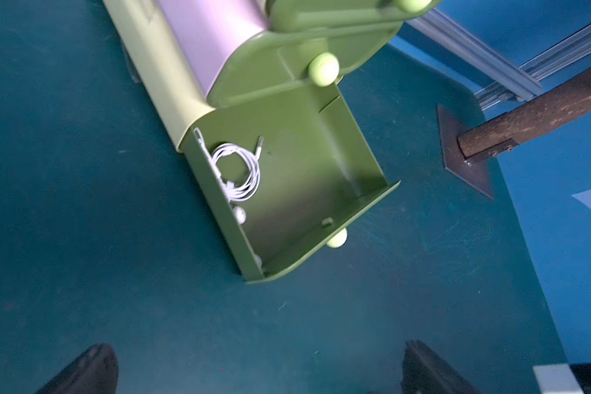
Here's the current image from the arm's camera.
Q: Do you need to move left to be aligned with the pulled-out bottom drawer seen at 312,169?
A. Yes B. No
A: B. No
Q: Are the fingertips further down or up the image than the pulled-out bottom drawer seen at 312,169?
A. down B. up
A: A. down
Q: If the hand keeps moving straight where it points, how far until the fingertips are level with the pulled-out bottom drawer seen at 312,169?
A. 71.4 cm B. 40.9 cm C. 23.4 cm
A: C. 23.4 cm
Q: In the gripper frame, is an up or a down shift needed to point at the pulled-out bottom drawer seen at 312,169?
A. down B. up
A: A. down
